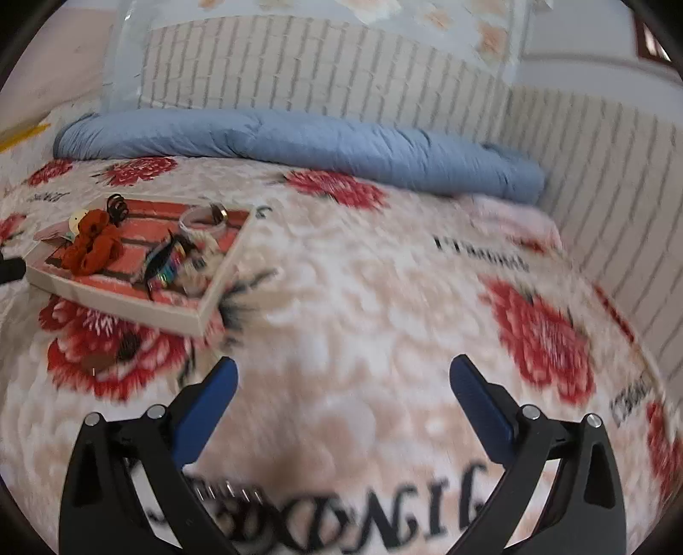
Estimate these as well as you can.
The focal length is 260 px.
Prompt: In this image, is the spot at pixel [138, 304] over 30cm away from the camera?
Response: No

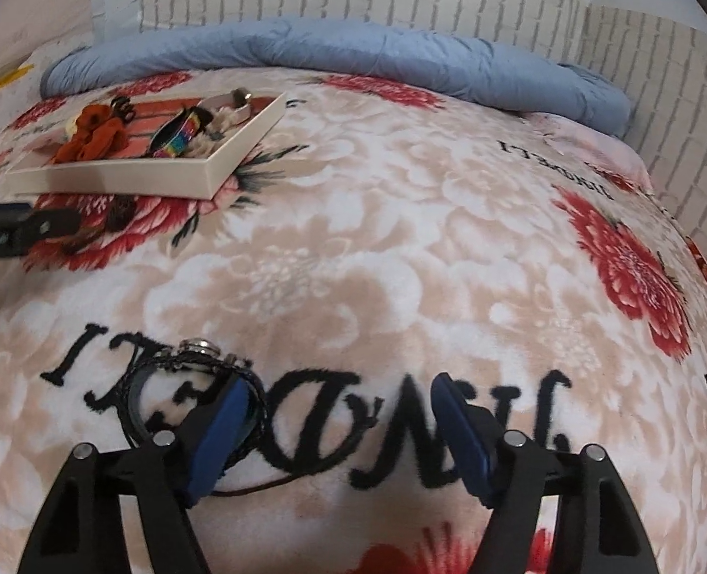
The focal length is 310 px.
Prompt: In this image, is the spot at pixel [538, 76] over 90cm away from the camera?
Response: No

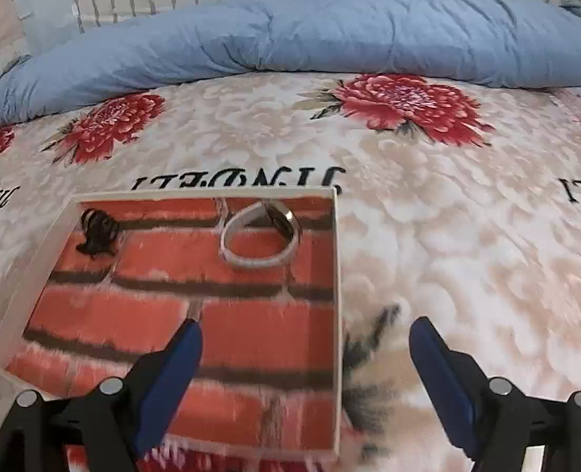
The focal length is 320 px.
Prompt: In this image, is the spot at pixel [312, 173] over 70cm away from the camera?
Response: No

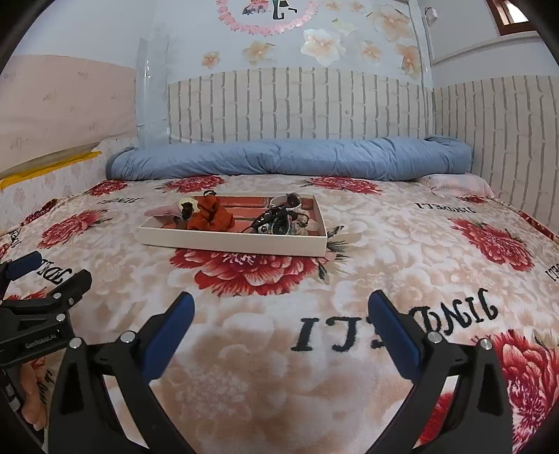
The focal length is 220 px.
Prompt: In this image, is the spot at pixel [347, 363] over 22cm away from the camera?
Response: No

